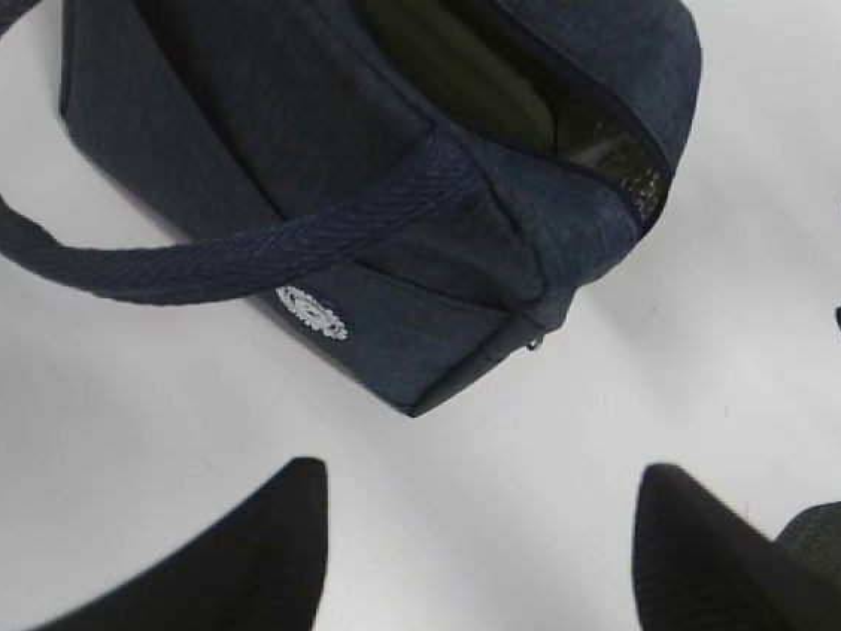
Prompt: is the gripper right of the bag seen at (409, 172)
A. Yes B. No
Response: A

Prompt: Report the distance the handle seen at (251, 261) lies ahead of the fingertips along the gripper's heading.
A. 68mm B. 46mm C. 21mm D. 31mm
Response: B

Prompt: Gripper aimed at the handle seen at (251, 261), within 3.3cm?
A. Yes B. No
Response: B

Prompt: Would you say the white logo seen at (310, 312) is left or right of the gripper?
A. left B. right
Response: A

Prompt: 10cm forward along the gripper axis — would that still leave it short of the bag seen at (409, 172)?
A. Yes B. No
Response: B

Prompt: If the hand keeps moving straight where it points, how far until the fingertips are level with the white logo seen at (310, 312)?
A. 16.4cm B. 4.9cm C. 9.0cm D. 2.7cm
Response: A

